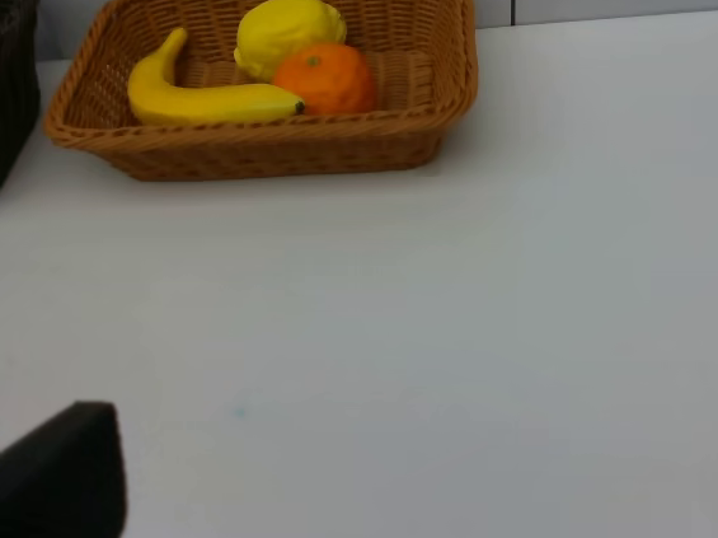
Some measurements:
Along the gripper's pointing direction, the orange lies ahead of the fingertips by 17.1 inches.
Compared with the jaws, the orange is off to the left.
